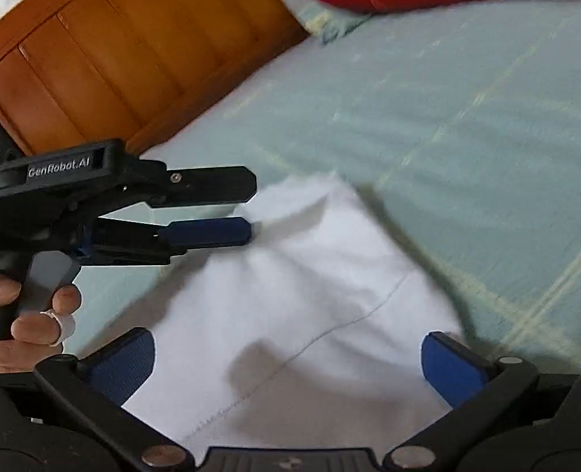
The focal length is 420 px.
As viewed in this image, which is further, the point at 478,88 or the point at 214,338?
the point at 478,88

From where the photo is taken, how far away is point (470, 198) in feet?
0.870

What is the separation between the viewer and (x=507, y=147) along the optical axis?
281mm

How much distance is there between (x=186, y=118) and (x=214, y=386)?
2.959ft

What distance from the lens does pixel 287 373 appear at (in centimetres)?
18.5

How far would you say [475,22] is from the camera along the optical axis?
503 millimetres

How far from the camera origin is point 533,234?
0.213 m

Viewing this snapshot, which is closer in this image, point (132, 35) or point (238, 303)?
point (238, 303)

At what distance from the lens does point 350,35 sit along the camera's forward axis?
805 millimetres

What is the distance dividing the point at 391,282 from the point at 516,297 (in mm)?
67

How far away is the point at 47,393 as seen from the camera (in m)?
0.076

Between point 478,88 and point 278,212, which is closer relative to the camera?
point 278,212

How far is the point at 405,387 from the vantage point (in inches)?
5.55

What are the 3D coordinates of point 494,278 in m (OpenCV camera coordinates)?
(0.109, 0.023, 0.209)

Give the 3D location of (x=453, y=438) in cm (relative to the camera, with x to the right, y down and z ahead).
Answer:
(2.8, 3.4, 6.3)

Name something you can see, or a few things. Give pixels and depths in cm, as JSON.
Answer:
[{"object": "bed", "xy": [560, 142], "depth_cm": 25.2}, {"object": "folded white garment", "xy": [322, 301], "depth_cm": 21.0}, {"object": "wooden headboard", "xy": [146, 17], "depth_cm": 91.2}]

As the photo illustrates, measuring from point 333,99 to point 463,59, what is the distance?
183 mm

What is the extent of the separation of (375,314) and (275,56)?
997 millimetres
